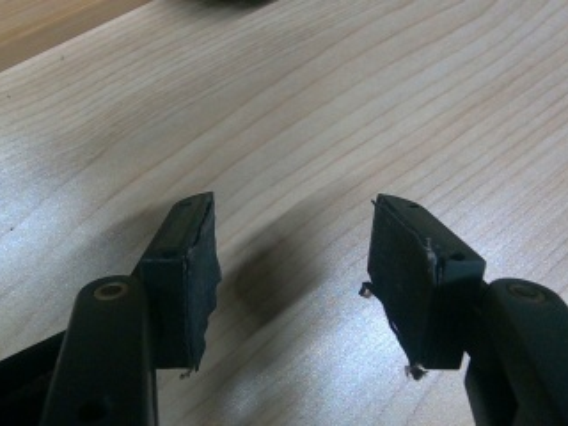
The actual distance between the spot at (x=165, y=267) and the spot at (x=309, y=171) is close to 0.07 m.
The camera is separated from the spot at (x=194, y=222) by 0.08 m.
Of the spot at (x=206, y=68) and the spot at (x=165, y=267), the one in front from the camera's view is the spot at (x=165, y=267).
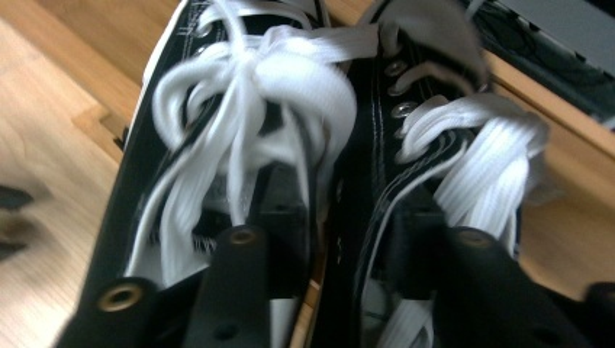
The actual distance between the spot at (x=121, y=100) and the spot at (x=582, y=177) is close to 0.30 m.
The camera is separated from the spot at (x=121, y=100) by 0.17 m.
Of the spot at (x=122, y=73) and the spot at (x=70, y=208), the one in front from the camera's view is the spot at (x=122, y=73).
